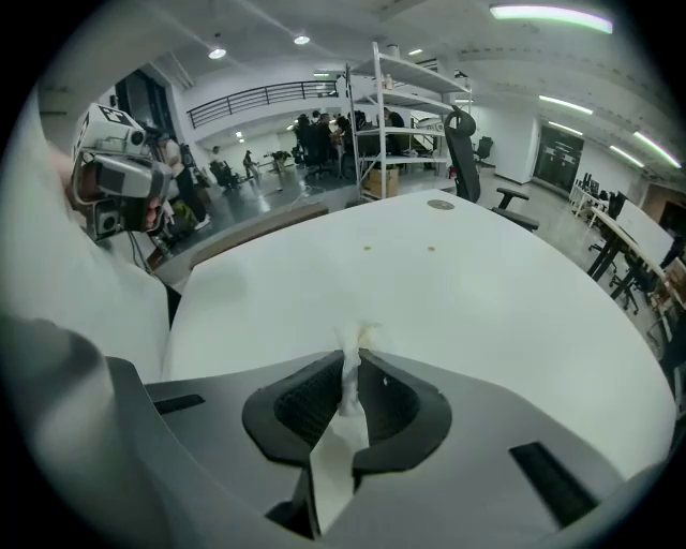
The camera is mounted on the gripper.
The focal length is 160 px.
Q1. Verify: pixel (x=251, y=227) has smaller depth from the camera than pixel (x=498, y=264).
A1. no

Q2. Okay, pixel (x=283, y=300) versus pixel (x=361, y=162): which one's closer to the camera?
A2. pixel (x=283, y=300)

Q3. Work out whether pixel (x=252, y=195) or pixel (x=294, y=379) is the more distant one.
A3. pixel (x=252, y=195)

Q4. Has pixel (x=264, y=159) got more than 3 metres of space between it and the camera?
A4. yes

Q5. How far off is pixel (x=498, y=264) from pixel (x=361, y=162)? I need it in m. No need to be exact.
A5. 2.5 metres

